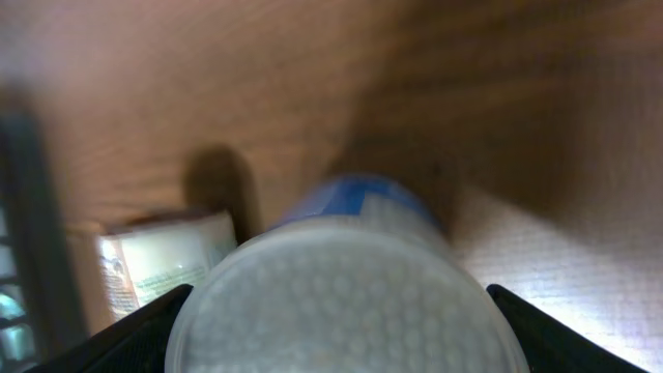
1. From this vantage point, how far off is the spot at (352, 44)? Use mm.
152 millimetres
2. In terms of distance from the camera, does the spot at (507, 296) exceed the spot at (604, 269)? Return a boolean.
False
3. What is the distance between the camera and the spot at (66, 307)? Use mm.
328 millimetres
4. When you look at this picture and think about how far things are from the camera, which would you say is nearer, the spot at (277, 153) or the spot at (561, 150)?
The spot at (561, 150)
